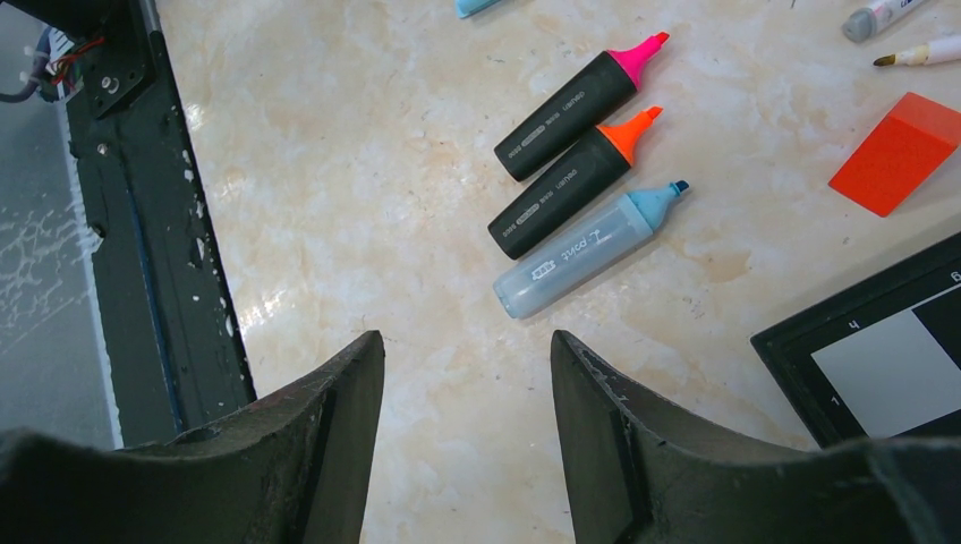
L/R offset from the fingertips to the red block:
Right: 16.5 centimetres
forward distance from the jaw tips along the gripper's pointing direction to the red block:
7.4 centimetres
